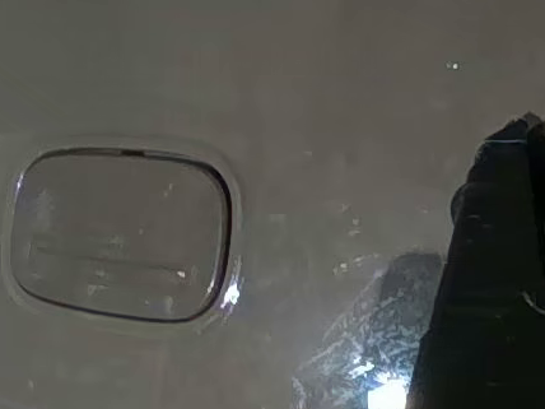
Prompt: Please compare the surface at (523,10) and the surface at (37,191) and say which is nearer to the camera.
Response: surface at (523,10)

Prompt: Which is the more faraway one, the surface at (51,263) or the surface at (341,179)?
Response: surface at (51,263)

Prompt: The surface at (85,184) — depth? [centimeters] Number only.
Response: 19.5

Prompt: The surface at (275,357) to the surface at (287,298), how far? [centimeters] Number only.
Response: 1.1

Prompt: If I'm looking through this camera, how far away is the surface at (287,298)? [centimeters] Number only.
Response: 15.9

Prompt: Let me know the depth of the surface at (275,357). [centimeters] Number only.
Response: 16.0

